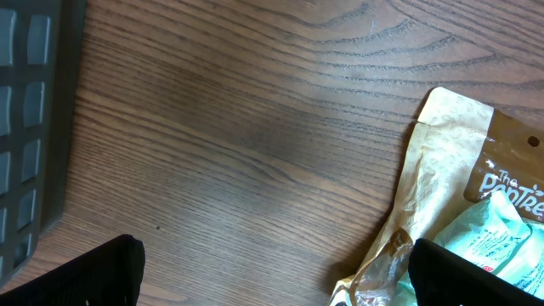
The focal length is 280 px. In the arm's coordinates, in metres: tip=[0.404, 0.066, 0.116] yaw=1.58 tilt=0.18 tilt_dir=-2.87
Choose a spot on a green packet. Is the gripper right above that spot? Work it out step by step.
Green packet: at (495, 238)
Spot straight below the gripper: (279, 152)
Gap right in the picture ≈ 0.135 m
Gap up in the picture ≈ -0.036 m
Picture right, in the arm's axes = (cos(yaw), sin(yaw)) = (cos(1.58), sin(1.58)) = (-0.009, 1.000)
Picture up, in the arm's axes = (-sin(yaw), cos(yaw)) = (-1.000, -0.009)
Move = gap right * picture right + gap up * picture up = 0.135 * (-0.009, 1.000) + (-0.036) * (-1.000, -0.009) = (0.035, 0.135) m
Target = tip + move = (0.404, 0.066) + (0.035, 0.135) = (0.439, 0.201) m
Distance to move = sqrt(0.035^2 + 0.135^2) = 0.139 m
Lined up (within 0.02 m)? 0.139 >= 0.02, so no
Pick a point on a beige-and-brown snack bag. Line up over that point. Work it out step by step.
Beige-and-brown snack bag: at (474, 152)
Spot straight below the gripper: (279, 152)
Gap right in the picture ≈ 0.135 m
Gap up in the picture ≈ 0.009 m
Picture right, in the arm's axes = (cos(yaw), sin(yaw)) = (cos(1.58), sin(1.58)) = (-0.009, 1.000)
Picture up, in the arm's axes = (-sin(yaw), cos(yaw)) = (-1.000, -0.009)
Move = gap right * picture right + gap up * picture up = 0.135 * (-0.009, 1.000) + 0.009 * (-1.000, -0.009) = (-0.010, 0.135) m
Target = tip + move = (0.404, 0.066) + (-0.010, 0.135) = (0.394, 0.201) m
Distance to move = sqrt((-0.010)^2 + 0.135^2) = 0.135 m
Lined up before the move (within 0.02 m)? 0.135 >= 0.02, so no
